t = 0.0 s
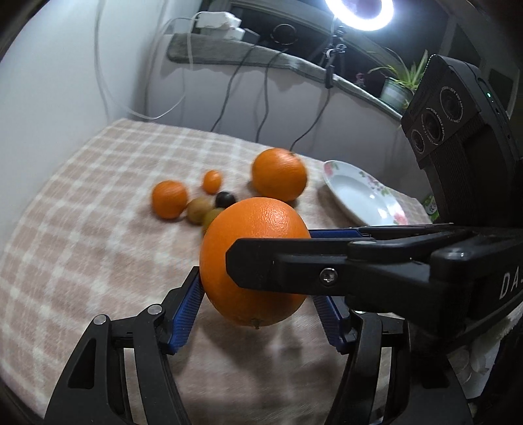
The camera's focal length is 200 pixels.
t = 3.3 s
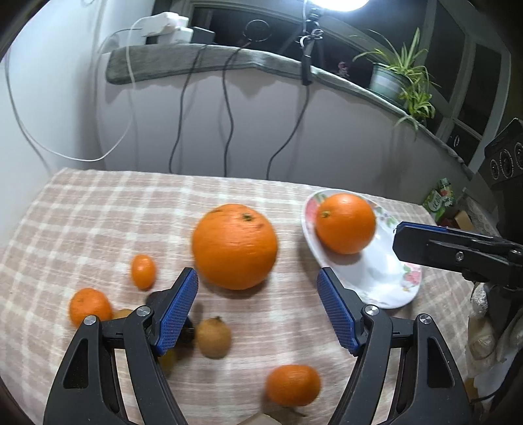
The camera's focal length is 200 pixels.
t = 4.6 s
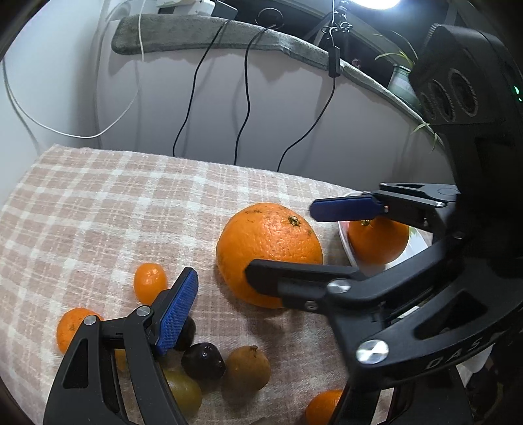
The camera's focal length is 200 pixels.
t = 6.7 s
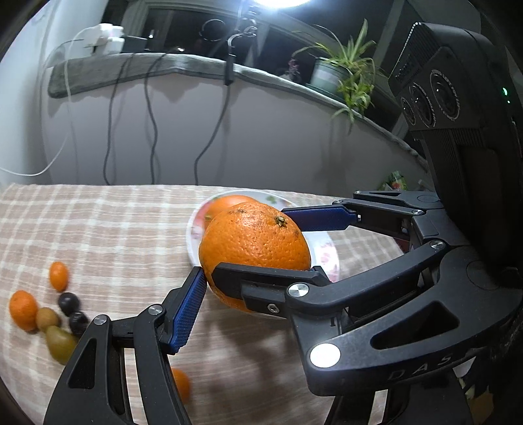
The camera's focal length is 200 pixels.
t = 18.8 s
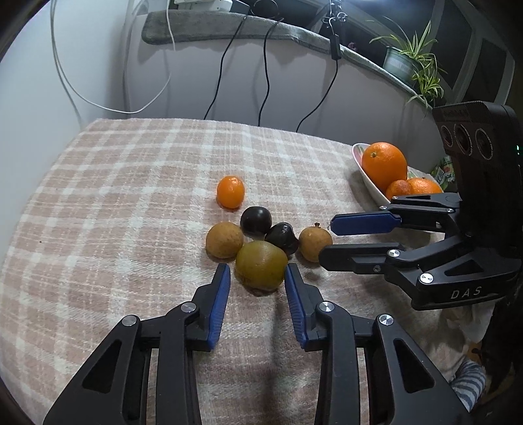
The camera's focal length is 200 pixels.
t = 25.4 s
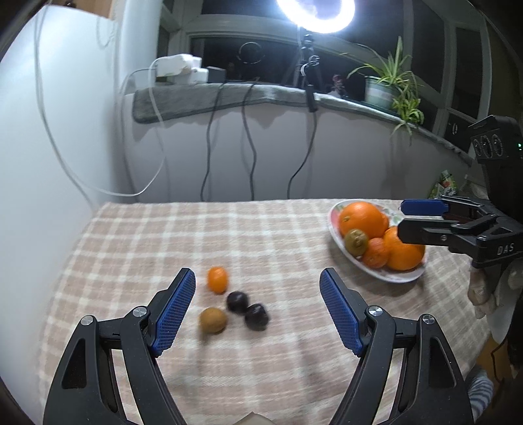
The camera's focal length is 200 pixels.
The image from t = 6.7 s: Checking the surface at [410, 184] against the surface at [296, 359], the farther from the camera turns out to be the surface at [410, 184].
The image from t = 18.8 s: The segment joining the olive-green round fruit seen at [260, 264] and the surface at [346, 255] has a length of 5 cm.
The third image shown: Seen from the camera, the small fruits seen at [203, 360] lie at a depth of 9 cm.
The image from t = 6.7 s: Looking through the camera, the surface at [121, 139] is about 35 cm away.
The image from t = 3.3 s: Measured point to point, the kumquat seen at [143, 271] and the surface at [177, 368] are 8 cm apart.
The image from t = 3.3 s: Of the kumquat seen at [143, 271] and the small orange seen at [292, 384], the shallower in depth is the small orange.
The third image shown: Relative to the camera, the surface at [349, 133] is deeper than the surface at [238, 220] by 29 cm.
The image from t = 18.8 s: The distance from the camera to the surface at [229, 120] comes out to 45 cm.
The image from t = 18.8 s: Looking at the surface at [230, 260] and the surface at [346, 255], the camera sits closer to the surface at [346, 255].
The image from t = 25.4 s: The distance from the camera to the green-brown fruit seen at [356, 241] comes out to 21 cm.
